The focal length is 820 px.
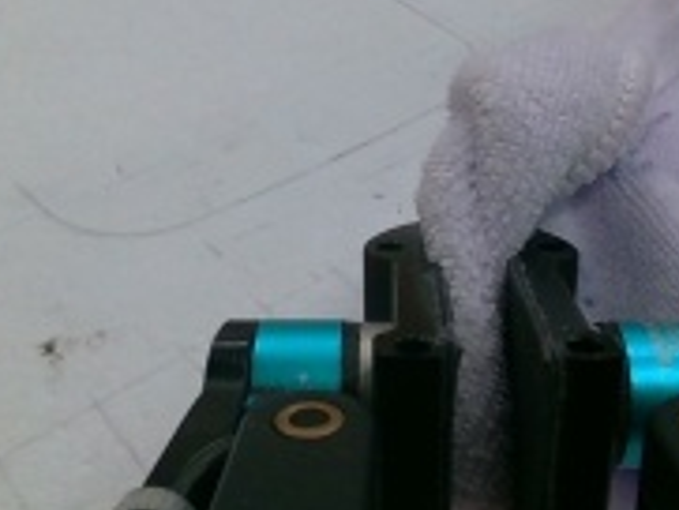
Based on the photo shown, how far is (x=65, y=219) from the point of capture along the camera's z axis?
19.4 centimetres

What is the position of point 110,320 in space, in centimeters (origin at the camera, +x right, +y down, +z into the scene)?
(-4.7, 1.4, 17.3)

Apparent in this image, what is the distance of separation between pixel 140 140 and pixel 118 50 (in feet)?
0.15

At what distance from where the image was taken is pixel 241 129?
0.737ft

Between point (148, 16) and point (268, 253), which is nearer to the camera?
point (268, 253)

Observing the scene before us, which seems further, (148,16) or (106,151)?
(148,16)

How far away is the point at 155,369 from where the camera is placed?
164 millimetres

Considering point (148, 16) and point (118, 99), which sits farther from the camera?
point (148, 16)

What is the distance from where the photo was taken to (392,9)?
0.919ft

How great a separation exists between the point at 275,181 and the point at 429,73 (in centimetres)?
7.1

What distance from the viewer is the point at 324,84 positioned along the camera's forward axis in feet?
0.80

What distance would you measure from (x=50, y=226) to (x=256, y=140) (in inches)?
2.30

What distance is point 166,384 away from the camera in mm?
161

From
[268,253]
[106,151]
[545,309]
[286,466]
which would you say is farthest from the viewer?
[106,151]

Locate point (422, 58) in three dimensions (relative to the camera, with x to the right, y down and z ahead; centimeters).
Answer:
(2.7, -6.2, 25.7)

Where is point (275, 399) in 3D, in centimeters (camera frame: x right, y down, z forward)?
(-0.6, 1.3, 7.4)

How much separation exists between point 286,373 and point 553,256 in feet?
0.12

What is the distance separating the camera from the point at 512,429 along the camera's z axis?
0.09 metres

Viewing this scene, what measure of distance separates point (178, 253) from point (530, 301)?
0.382ft

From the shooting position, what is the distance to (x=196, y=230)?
19.4cm

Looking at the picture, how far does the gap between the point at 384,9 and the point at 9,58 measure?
121 mm

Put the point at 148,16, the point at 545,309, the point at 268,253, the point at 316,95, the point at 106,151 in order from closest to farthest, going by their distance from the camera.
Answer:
the point at 545,309 → the point at 268,253 → the point at 106,151 → the point at 316,95 → the point at 148,16

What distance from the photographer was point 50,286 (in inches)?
7.03
